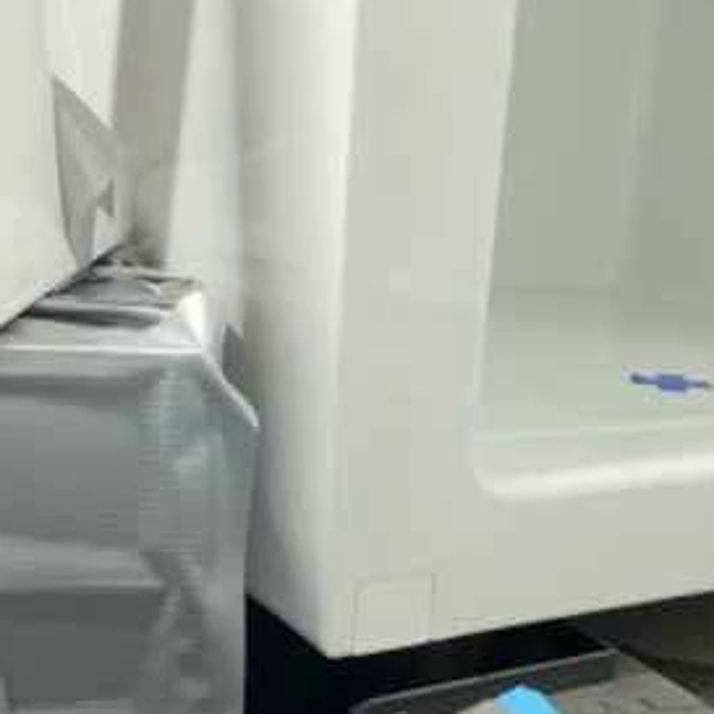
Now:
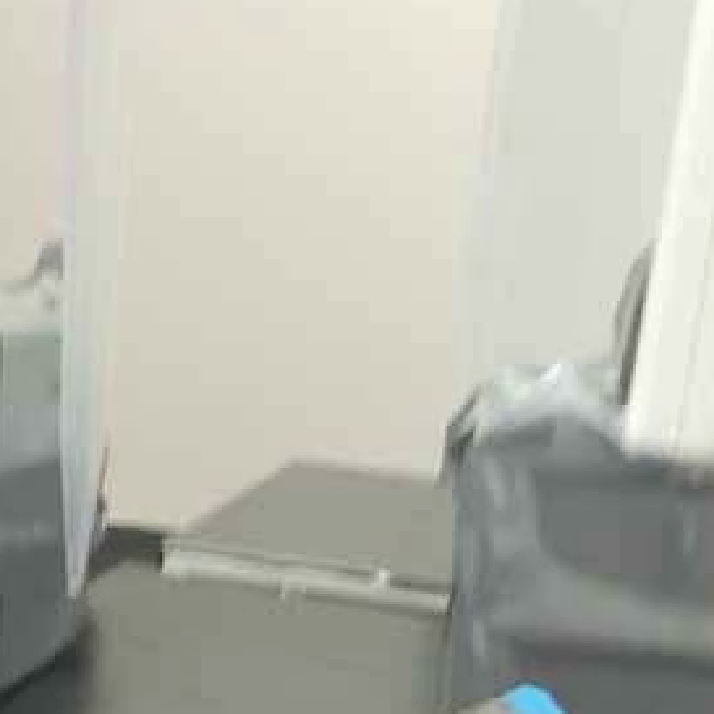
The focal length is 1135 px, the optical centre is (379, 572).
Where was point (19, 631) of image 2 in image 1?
out of view
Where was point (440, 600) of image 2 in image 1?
out of view
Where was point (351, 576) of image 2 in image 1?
out of view
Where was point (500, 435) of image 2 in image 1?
out of view
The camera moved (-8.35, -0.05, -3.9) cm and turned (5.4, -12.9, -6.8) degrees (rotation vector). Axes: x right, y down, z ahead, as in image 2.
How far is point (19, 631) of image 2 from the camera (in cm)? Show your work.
Same point in image 1: out of view, so can't triangulate
Depth: about 35.0 cm
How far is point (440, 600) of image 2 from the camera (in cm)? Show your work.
Same point in image 1: out of view, so can't triangulate
Depth: about 49.9 cm
